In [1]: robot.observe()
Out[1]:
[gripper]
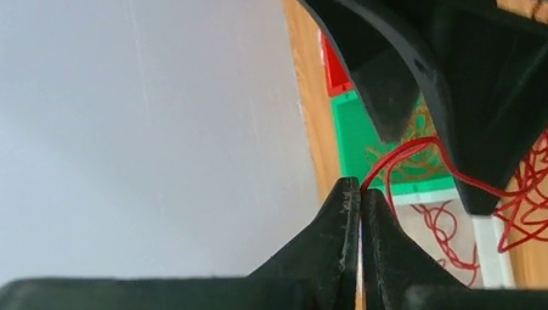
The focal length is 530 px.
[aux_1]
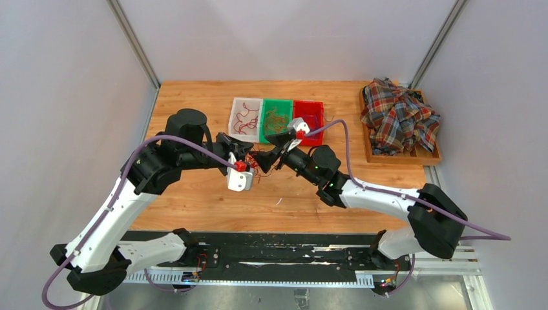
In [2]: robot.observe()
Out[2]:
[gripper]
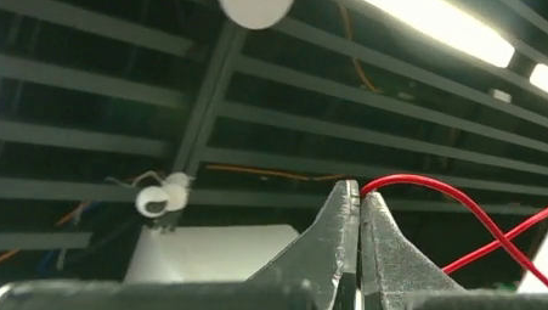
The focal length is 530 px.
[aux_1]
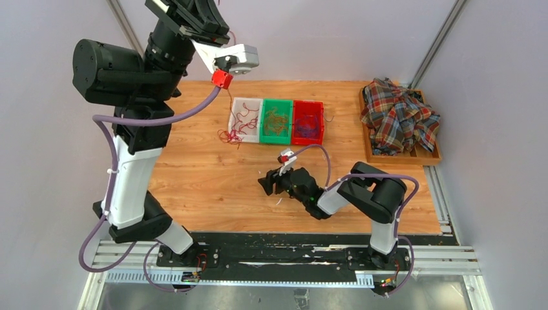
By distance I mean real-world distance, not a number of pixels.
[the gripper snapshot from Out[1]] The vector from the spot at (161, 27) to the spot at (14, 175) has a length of 10.4 inches.
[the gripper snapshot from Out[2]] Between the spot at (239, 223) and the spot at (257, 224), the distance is 2.8 inches.
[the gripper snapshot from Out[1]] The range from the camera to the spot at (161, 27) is 29.7 inches.
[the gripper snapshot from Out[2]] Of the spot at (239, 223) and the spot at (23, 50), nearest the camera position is the spot at (23, 50).
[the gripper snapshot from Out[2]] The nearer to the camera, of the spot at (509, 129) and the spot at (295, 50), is the spot at (295, 50).
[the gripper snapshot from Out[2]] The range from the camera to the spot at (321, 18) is 66.8 inches.
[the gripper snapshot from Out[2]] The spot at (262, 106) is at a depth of 66.5 inches.
